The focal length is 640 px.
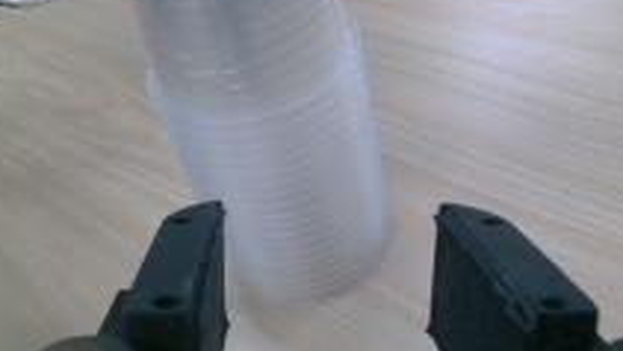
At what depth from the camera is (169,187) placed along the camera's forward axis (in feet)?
1.033

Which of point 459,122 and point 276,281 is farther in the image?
point 459,122

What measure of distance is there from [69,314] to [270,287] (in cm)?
9.2

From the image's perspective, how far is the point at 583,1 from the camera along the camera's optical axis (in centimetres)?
35.8

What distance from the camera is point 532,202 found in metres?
0.262

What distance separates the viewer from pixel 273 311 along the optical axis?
9.73 inches

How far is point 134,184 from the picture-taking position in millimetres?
322

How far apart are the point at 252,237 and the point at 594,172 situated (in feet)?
0.470

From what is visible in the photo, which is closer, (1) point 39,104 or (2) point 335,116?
(2) point 335,116

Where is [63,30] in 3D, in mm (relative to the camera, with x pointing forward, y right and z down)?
(472, -184, -107)

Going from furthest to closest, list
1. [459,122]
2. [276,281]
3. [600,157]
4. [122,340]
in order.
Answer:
[459,122] > [600,157] > [276,281] > [122,340]

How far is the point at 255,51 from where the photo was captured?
17.9cm

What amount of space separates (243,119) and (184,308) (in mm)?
121

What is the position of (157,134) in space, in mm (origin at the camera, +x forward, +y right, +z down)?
(349, -84, -22)

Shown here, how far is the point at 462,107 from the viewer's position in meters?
0.314

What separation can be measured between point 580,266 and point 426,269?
54 millimetres

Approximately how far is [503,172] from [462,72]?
0.077 meters

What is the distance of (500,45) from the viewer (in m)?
0.344

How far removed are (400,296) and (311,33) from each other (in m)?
0.107

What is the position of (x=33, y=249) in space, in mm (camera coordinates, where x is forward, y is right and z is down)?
(301, -134, 36)

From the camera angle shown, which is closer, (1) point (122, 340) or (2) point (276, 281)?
(1) point (122, 340)

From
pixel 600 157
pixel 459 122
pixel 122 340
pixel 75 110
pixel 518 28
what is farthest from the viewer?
pixel 75 110

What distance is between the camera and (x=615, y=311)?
0.220 m
